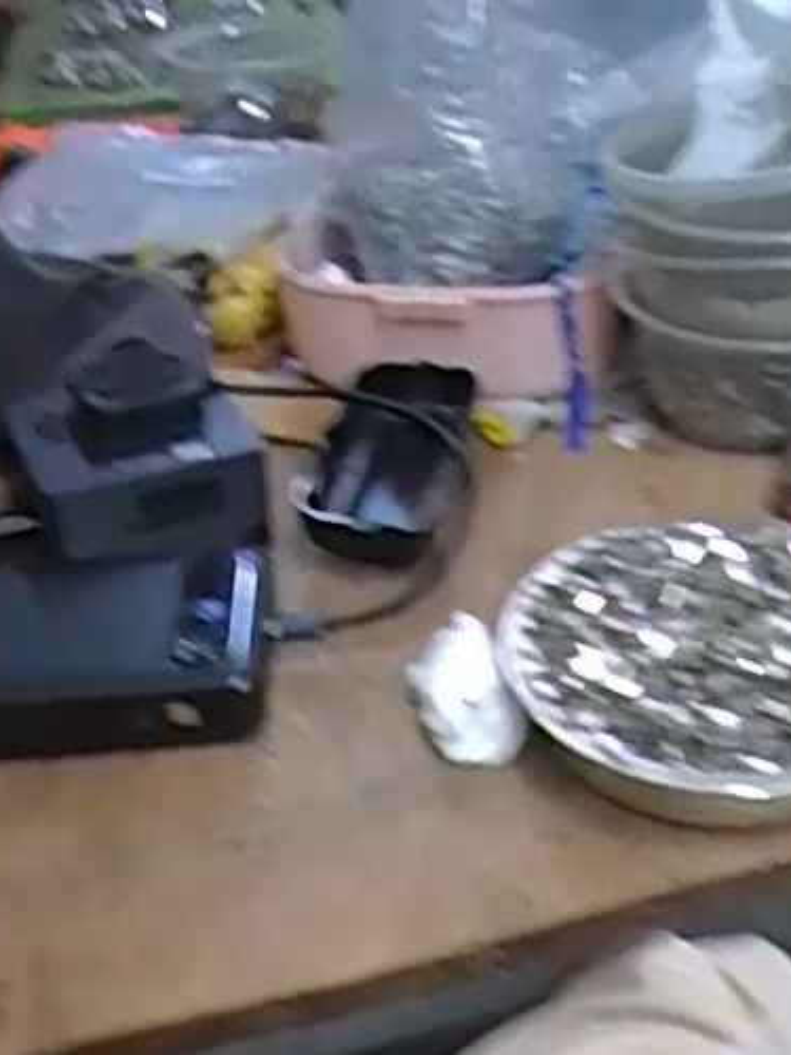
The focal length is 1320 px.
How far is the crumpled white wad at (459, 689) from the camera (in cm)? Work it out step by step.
Endpoints: (448, 618), (508, 763)
Real size ≈ 4.7 cm
Apparent size = √((508 − 448)² + (763 − 618)²) = 157 px
Depth = focal length × real size ÷ apparent size = 1320 × 4.7 ÷ 157 = 39.5 cm
